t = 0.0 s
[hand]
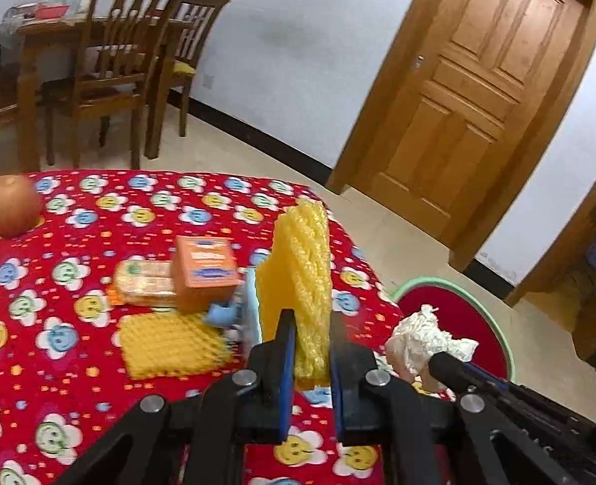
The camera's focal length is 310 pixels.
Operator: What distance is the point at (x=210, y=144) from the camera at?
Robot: Around 180.9 cm.
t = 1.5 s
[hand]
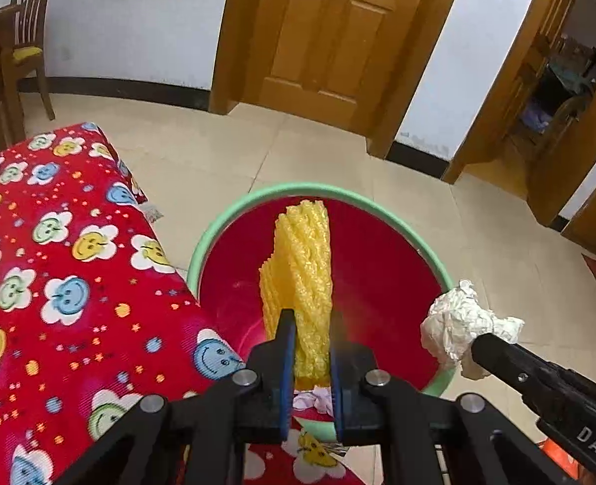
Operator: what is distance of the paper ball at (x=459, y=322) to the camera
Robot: Maybe 16.6 cm.
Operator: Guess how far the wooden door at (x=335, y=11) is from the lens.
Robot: I'd estimate 120.8 cm.
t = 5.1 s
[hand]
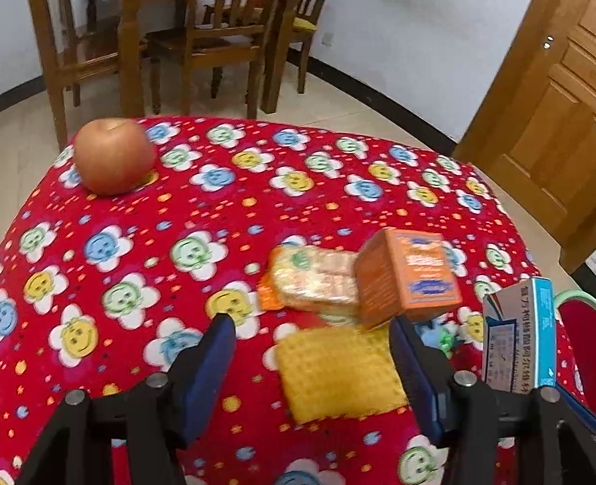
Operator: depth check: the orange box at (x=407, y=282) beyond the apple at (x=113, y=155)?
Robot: no
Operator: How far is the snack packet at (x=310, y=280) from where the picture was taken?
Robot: 19.2 cm or so.
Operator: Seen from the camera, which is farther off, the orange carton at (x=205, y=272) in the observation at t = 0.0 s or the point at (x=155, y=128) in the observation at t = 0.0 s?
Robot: Farther: the point at (x=155, y=128) in the observation at t = 0.0 s
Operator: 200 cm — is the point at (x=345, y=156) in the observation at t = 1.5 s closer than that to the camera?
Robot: yes
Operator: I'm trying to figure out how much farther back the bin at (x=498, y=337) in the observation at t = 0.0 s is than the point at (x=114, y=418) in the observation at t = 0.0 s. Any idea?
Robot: The bin at (x=498, y=337) in the observation at t = 0.0 s is farther by 25.7 cm.
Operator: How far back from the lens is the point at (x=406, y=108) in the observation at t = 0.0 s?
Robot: Somewhere near 160.3 cm.
